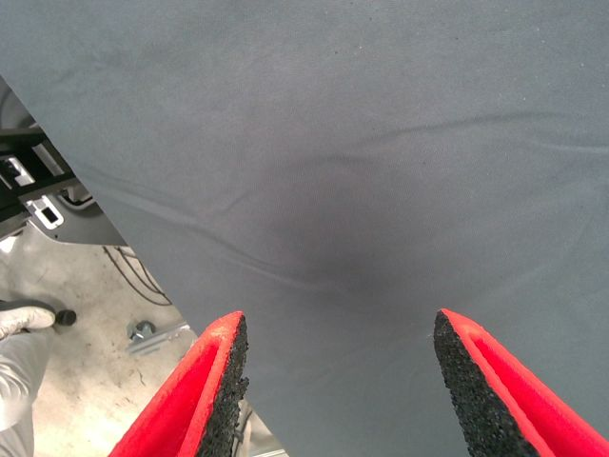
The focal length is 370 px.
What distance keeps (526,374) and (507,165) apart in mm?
187

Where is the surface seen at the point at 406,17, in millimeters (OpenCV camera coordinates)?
(54, -117, 195)

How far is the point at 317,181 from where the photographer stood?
0.237m

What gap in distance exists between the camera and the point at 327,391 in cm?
31.0

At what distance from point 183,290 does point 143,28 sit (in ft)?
0.582

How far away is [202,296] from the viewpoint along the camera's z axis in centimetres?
28.2

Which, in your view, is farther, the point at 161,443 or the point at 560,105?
the point at 560,105

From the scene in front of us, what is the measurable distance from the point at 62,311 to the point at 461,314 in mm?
1668

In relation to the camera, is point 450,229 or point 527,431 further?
point 450,229

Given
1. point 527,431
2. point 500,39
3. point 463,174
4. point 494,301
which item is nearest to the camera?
point 527,431

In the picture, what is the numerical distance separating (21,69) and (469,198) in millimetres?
290

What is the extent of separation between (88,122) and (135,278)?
1303 millimetres

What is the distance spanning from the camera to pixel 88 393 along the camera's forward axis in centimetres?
170.4

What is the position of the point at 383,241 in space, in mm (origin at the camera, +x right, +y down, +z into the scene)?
(53, 4, 251)

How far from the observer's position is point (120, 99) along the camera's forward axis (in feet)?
0.739

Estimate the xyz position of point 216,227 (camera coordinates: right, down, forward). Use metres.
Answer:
(-0.062, -0.006, 0.257)

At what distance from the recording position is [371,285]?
0.265 meters

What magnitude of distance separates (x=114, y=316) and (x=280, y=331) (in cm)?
144.7

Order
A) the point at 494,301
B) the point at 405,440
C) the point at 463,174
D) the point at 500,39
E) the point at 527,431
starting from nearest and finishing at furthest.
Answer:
the point at 527,431, the point at 500,39, the point at 463,174, the point at 494,301, the point at 405,440

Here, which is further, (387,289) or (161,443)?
(387,289)

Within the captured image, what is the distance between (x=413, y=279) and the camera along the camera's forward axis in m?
0.261

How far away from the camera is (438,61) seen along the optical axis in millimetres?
203

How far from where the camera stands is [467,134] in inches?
8.57
